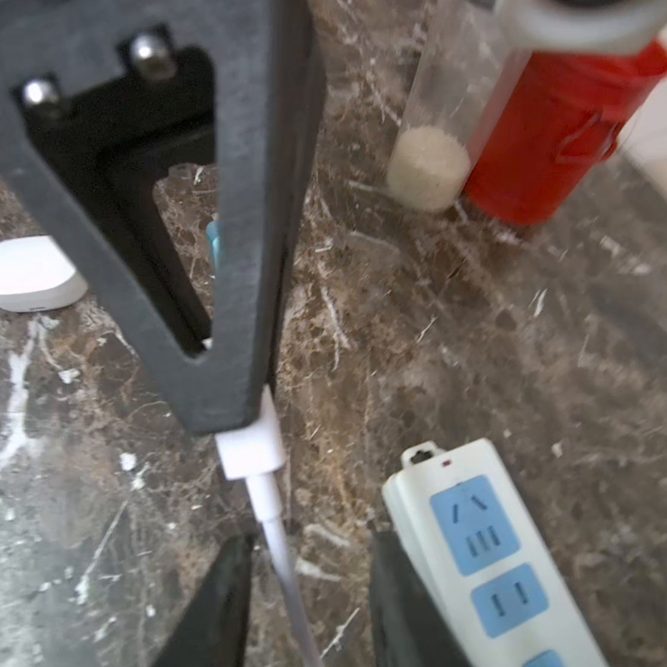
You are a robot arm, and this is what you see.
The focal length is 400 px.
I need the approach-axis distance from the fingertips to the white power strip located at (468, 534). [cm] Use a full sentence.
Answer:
Along the gripper's pointing direction, the white power strip located at (468, 534) lies ahead of the fingertips by 6.7 centimeters.
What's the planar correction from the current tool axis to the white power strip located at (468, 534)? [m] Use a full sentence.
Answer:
The alignment correction needed for the white power strip located at (468, 534) in the tool frame is 0.074 meters right and 0.079 meters down.
